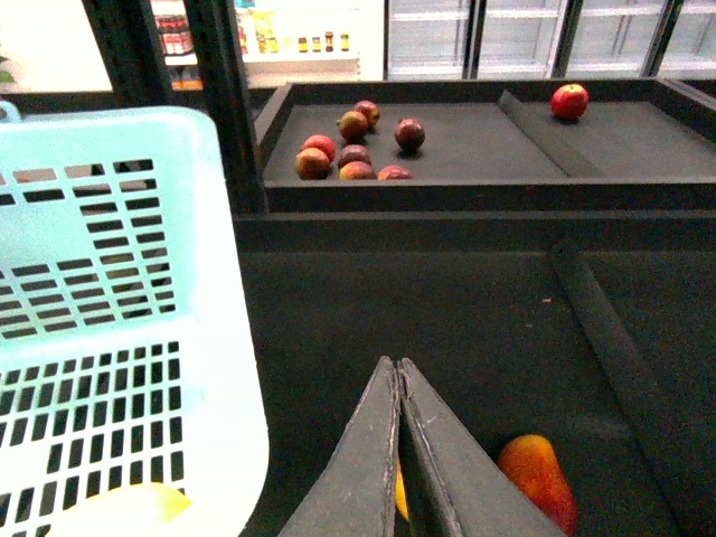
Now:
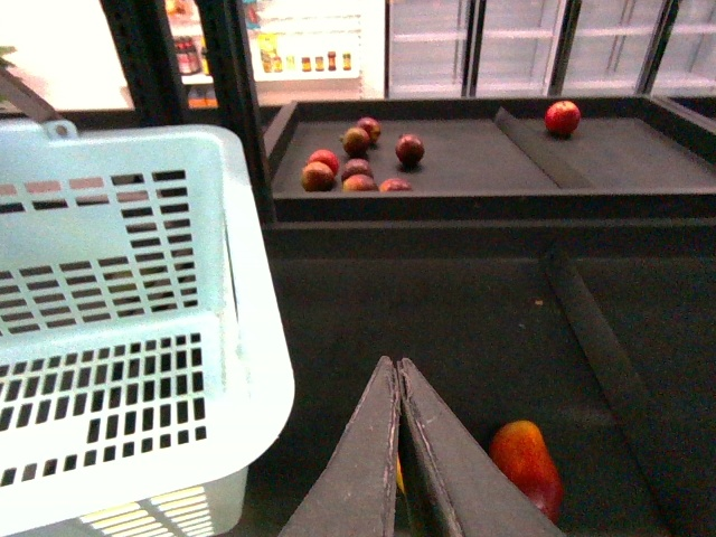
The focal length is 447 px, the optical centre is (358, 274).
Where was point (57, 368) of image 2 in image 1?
[15, 385]
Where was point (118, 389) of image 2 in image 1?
[84, 409]
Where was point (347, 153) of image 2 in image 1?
[344, 139]
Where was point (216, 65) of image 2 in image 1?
[199, 42]
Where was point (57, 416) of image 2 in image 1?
[13, 442]
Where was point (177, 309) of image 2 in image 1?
[152, 315]
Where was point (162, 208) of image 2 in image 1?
[128, 203]
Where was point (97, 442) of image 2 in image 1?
[59, 472]
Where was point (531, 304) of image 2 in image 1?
[539, 302]
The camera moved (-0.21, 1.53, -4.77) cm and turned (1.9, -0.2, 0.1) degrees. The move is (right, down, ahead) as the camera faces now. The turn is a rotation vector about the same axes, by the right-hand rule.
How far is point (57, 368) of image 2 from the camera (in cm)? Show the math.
Same point in image 1: (15, 385)
Lens distortion: small
With the camera's turn undone = (15, 385) rotated by (-1.9, 0.2, -0.1) degrees = (15, 401)
Disparity in x = 15 − 57 = -42 px
Pixels from centre = 15 − 358 = -343 px
Depth = (focal length × move right − pixels from centre × move ahead) / disparity = (447 × (-0.21) − (-343) × (-4.77)) / (-42) = (-93.87 − 1636.11) / (-42) = -1729.98 / (-42) = 41.2 cm
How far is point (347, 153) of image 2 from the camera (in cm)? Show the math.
Same point in image 1: (344, 139)
Lens distortion: small
With the camera's turn undone = (344, 139) rotated by (-1.9, 0.2, -0.1) degrees = (345, 155)
Disparity in x = 345 − 347 = -2 px, too small to triangulate
Depth ≈ 124.1 cm
